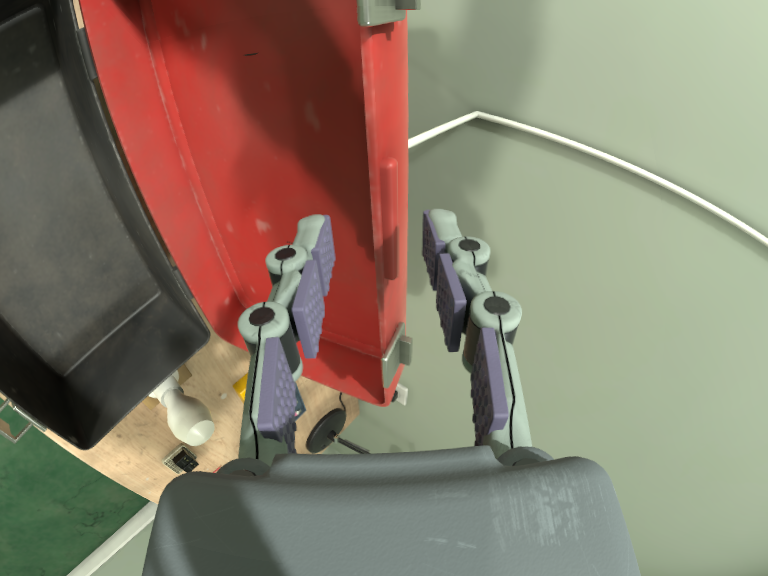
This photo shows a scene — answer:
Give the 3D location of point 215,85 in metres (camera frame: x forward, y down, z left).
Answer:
(0.198, -0.137, 0.114)

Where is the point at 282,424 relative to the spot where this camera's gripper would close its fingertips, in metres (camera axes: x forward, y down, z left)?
(-0.062, 0.044, 0.021)

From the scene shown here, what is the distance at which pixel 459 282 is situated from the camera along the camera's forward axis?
0.351ft

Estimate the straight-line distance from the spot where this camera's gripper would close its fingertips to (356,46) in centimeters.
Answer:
11.1

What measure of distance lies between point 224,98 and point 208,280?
0.19 meters

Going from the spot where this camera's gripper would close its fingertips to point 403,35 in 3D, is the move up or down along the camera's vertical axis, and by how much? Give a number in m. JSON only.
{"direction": "up", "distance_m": 0.098}

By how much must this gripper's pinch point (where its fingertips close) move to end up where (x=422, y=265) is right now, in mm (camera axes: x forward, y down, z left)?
(458, -26, -67)

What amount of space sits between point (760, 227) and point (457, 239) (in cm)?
37.9

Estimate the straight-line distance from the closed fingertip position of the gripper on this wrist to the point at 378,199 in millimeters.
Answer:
31

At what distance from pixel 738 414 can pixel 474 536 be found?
601mm

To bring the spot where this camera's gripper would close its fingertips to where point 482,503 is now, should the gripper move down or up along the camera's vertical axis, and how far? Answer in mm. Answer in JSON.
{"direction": "down", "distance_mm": 42}

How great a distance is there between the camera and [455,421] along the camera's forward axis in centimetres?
82.9

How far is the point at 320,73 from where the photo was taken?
170mm

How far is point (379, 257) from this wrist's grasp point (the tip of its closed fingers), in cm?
3.9

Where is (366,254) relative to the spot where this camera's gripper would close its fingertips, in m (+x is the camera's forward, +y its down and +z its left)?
(0.118, -0.012, 0.010)

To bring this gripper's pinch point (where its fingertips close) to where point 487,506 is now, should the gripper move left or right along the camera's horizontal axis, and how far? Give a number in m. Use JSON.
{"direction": "right", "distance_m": 0.017}

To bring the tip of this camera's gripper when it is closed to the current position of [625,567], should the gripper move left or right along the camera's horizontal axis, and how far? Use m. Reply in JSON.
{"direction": "right", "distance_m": 0.036}

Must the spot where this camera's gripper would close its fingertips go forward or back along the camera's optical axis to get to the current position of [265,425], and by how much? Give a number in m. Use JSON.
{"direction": "back", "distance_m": 0.069}

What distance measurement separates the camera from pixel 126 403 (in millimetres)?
305

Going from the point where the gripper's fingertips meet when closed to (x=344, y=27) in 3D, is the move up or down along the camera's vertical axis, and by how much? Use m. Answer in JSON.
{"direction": "up", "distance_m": 0.118}
